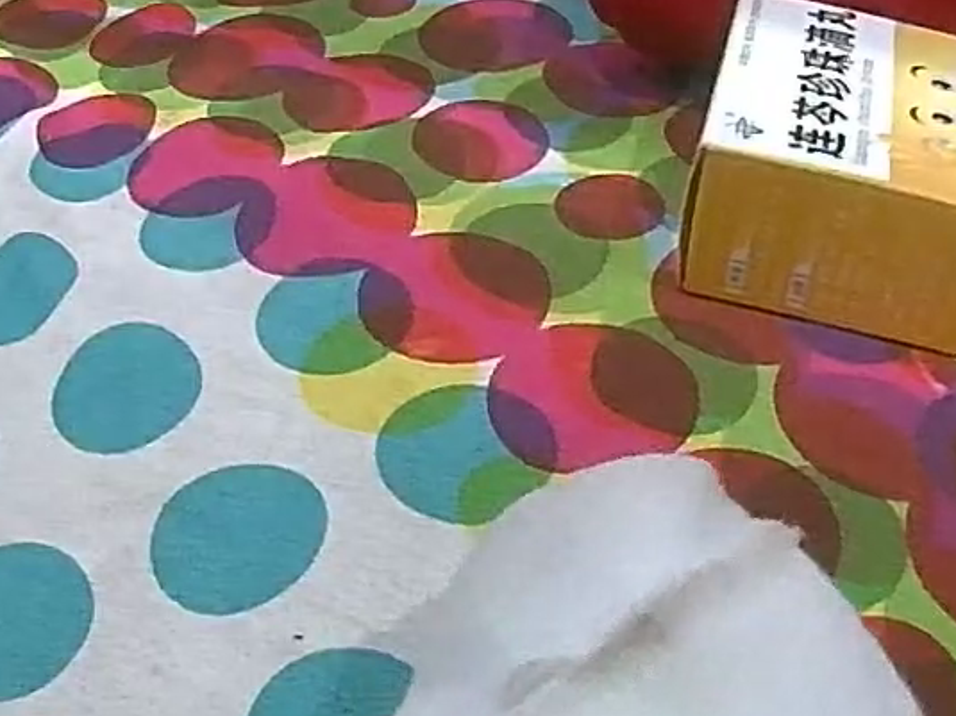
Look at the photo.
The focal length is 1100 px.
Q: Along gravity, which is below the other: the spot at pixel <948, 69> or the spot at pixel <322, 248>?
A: spot at pixel <322, 248>
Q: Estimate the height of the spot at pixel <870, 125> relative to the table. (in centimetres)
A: 2.9
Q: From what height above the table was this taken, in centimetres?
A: 11.8
